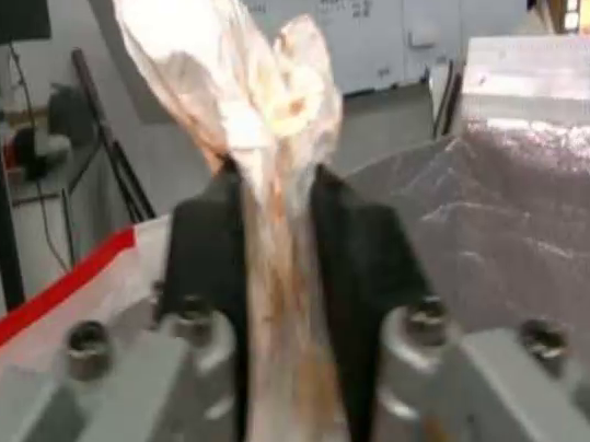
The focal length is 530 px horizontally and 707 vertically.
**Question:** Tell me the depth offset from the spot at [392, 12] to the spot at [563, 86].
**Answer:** Just about -266 cm.

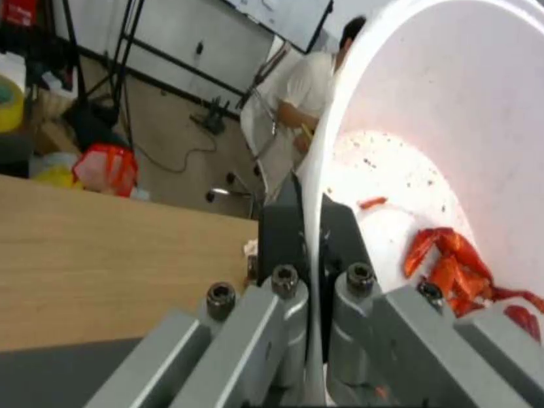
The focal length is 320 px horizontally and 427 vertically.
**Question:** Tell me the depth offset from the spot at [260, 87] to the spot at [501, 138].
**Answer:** Just about -192 cm.

